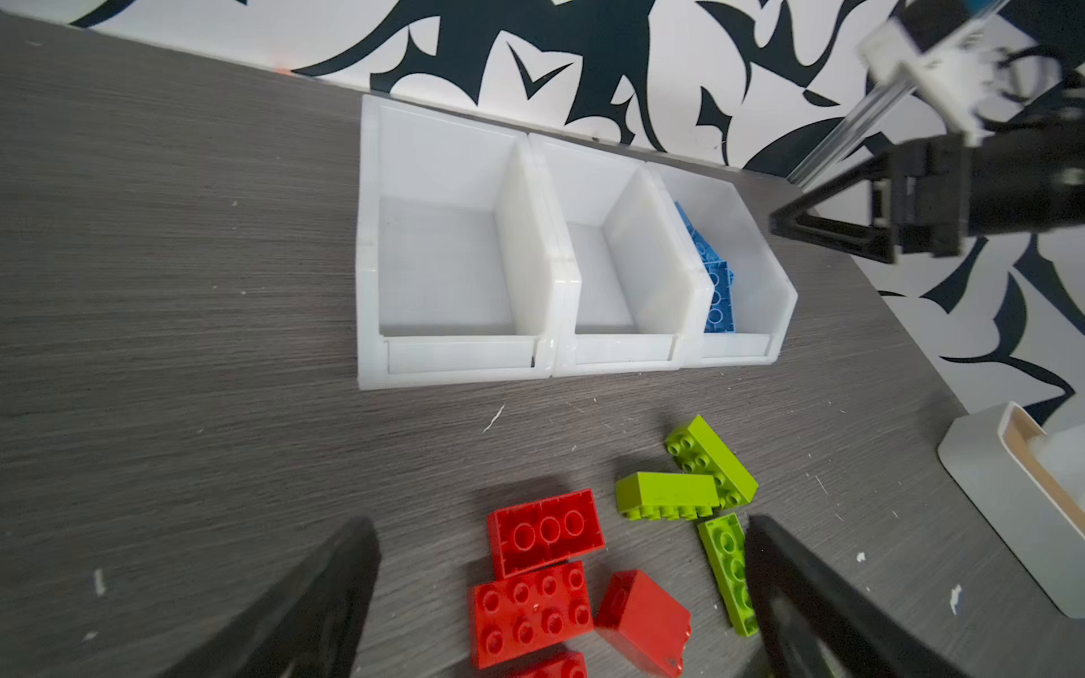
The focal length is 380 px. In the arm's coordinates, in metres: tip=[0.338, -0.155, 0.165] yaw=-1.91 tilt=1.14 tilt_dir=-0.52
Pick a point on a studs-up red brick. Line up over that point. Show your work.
Studs-up red brick: at (529, 611)
Where the gripper would land: (450, 587)
Gap right in the image: about 0.038 m
Gap up in the image: about -0.010 m
Image right, in the arm's axes = (cos(yaw), sin(yaw)) = (cos(-1.91), sin(-1.91)) = (-0.333, -0.943)
Image up, in the arm's axes = (-sin(yaw), cos(yaw)) = (0.943, -0.333)
Move = gap right * image right + gap up * image up = 0.038 * (-0.333, -0.943) + (-0.010) * (0.943, -0.333) = (-0.022, -0.033) m
Target = tip + move = (0.338, -0.155) + (-0.022, -0.033) = (0.316, -0.188) m
Distance to move = sqrt((-0.022)^2 + (-0.033)^2) = 0.040 m
Lined up already (within 0.02 m)? 0.040 >= 0.02, so no
